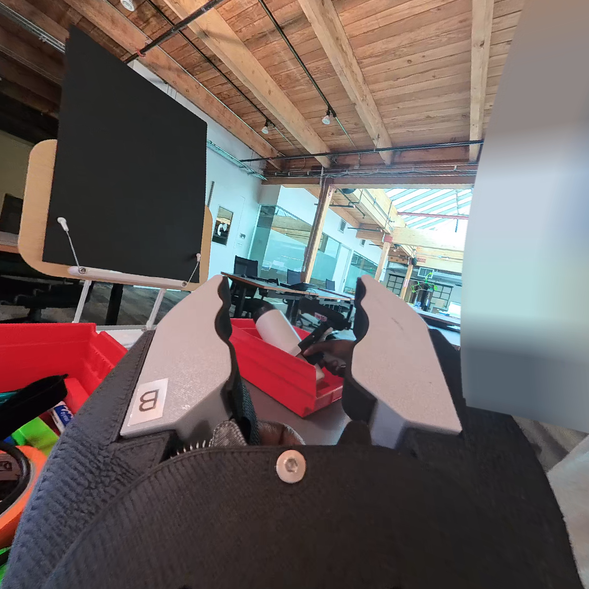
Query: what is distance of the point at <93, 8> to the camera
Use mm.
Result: 2843
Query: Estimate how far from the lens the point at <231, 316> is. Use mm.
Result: 3899
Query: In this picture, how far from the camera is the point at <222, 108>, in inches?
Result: 170.8
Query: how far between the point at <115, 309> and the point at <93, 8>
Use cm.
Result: 361.0
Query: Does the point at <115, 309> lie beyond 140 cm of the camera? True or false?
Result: True
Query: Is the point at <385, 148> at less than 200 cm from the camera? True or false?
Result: False
